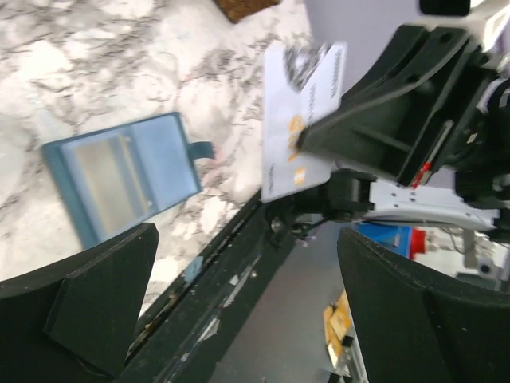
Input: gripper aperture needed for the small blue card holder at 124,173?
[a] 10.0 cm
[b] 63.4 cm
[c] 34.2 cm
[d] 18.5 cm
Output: a
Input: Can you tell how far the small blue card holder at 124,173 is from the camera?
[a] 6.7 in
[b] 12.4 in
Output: b
